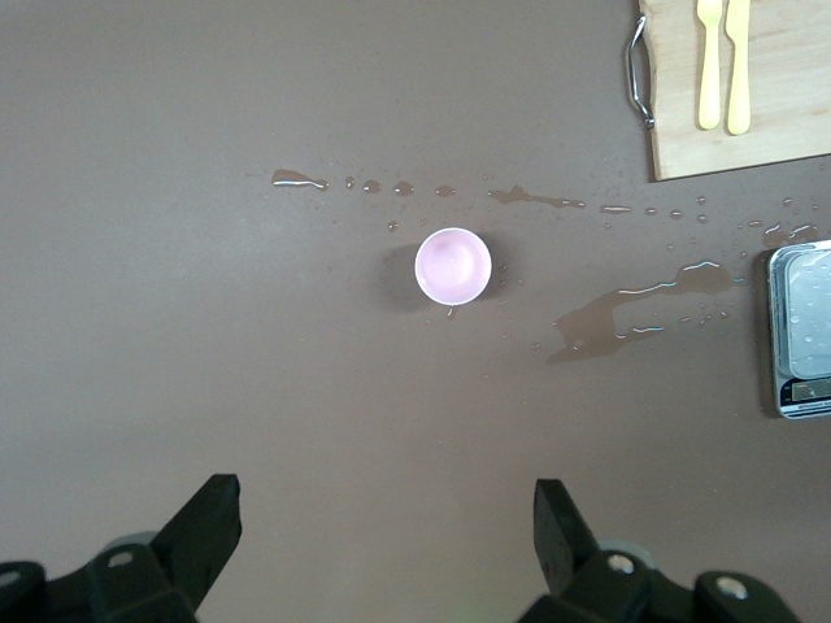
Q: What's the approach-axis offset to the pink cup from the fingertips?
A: 41.7cm
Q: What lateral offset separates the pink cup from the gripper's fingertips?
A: right 5.0cm
